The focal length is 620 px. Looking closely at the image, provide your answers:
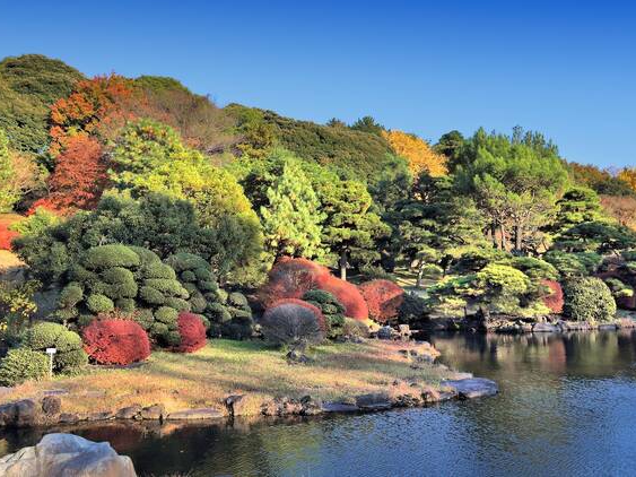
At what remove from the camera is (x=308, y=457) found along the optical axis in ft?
36.7

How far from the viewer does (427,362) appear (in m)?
20.1

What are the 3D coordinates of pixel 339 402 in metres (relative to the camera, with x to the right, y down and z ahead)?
(0.51, 3.86, 14.47)

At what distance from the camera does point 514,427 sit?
42.9 ft

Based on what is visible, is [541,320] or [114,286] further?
[541,320]

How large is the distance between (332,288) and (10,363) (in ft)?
49.1

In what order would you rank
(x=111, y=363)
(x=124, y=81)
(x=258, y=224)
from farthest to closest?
(x=124, y=81) > (x=258, y=224) > (x=111, y=363)

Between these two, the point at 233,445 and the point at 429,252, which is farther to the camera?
the point at 429,252

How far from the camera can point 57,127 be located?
1758 inches

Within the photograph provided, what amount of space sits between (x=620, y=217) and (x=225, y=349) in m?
47.3

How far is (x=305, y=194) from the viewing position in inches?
1406

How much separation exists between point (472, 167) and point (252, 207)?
14.5m

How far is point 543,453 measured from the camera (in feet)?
37.1

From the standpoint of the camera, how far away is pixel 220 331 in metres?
23.9

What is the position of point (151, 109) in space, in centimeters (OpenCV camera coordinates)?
(-1197, -934, 4499)

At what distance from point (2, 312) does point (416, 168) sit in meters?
47.3

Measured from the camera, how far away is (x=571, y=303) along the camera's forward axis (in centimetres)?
3297

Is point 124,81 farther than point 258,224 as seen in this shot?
Yes

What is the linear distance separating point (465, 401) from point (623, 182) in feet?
198

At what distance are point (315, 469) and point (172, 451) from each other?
288cm

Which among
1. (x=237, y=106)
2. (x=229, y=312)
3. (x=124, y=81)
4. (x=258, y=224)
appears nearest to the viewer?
(x=229, y=312)

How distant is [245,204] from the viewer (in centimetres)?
2964

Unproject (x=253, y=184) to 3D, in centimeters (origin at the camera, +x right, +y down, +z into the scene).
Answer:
(-388, -324, 3741)
